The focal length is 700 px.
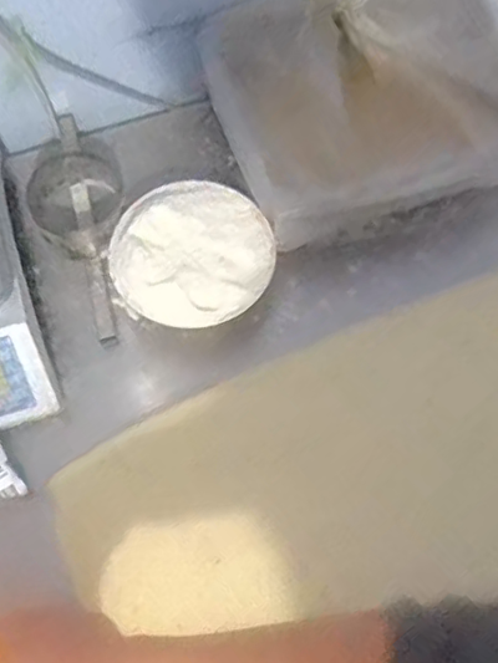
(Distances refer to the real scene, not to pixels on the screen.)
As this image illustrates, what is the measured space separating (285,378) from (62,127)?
40.3 cm

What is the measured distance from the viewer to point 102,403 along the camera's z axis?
74.0 cm

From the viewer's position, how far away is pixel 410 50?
0.783 metres

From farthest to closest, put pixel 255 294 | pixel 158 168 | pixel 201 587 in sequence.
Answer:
pixel 158 168 > pixel 255 294 > pixel 201 587

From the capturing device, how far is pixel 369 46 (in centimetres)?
79.5

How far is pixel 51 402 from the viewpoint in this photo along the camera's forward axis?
700 millimetres

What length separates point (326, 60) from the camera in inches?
30.98

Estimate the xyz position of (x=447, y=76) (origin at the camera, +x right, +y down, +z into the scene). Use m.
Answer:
(0.207, -0.263, 0.774)

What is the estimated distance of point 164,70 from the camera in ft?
2.696

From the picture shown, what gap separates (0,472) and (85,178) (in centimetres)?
33.7

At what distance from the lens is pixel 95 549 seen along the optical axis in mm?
659

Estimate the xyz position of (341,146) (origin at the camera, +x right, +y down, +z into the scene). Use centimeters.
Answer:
(9.7, -19.1, 76.7)

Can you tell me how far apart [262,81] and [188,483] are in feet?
1.376

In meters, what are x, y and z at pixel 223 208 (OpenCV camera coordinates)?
(-0.027, -0.125, 0.749)

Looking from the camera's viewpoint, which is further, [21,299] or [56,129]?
[56,129]

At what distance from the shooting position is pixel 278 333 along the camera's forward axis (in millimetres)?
760

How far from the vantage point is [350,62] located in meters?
0.795

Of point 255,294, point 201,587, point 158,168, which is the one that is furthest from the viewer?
point 158,168

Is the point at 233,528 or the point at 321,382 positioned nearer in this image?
the point at 233,528

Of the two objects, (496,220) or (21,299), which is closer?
(21,299)

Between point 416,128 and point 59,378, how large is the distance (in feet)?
1.518

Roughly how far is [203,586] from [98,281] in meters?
0.341

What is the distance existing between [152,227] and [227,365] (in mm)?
162
